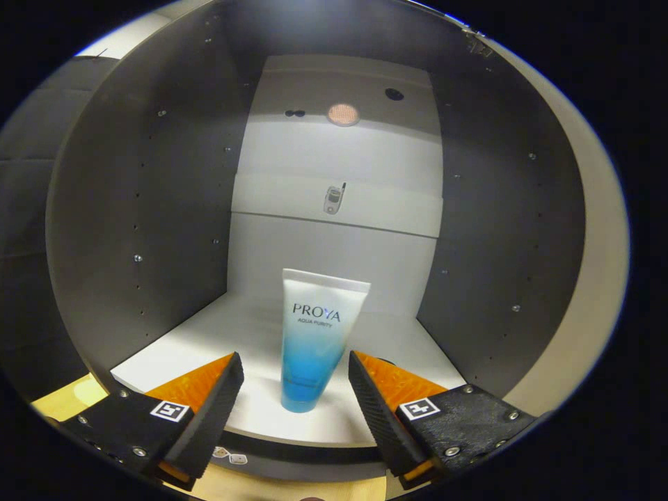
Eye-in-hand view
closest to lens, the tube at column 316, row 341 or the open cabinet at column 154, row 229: The tube.
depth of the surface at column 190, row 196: 221 millimetres.
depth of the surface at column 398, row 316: 357 millimetres.
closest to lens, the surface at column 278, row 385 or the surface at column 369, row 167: The surface at column 278, row 385.
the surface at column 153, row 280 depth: 173 millimetres.
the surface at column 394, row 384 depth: 98 millimetres.
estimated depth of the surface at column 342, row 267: 347 millimetres.
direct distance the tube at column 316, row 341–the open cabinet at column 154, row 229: 190 millimetres.
